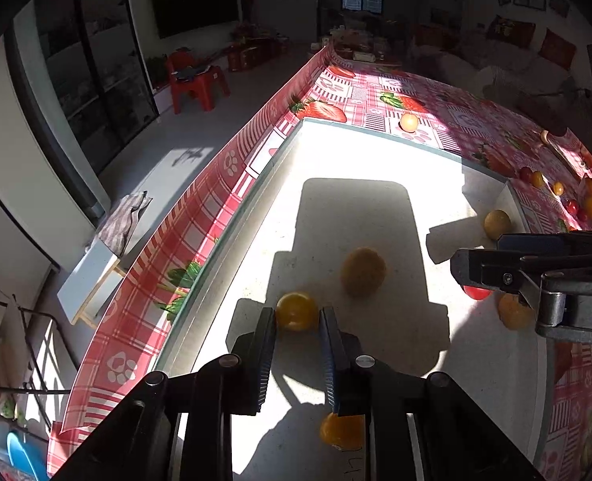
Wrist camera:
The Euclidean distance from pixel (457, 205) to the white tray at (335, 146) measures 12.1 cm.
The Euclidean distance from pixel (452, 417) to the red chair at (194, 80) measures 205.8 cm.
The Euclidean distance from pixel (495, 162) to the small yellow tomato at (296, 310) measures 32.7 cm.
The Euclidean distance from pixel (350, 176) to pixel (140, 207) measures 114.0 cm.
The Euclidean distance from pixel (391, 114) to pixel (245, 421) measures 37.1 cm.
